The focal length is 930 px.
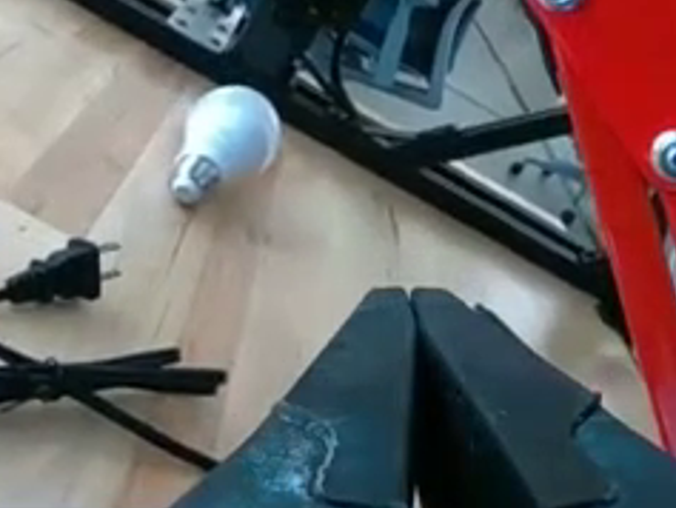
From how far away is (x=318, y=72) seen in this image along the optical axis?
0.782 metres

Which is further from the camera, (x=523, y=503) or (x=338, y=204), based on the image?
(x=338, y=204)

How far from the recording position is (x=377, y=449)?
0.224 ft

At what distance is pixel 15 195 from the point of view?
0.458 metres

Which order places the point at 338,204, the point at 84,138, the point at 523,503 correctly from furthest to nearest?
the point at 338,204 > the point at 84,138 > the point at 523,503

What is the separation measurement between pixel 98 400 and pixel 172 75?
402 mm

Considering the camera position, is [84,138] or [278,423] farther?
[84,138]

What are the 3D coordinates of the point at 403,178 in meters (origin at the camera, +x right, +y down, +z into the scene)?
(0.057, -0.067, 0.802)

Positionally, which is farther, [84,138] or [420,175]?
[420,175]

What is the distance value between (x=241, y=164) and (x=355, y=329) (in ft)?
1.670

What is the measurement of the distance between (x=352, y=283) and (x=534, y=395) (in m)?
0.506

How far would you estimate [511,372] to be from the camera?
0.081 m

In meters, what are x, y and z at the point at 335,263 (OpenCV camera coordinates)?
(-0.002, 0.005, 0.593)

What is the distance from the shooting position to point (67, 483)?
1.091 feet

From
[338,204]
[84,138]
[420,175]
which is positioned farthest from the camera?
[420,175]

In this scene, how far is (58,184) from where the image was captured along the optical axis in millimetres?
487

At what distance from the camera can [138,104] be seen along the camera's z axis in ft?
2.071

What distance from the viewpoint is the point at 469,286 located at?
0.684 m

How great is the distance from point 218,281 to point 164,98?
218 millimetres

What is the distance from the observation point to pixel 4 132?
50.2cm

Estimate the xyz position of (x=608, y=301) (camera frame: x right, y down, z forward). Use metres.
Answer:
(0.240, 0.040, 0.826)

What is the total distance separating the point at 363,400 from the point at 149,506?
0.290 m
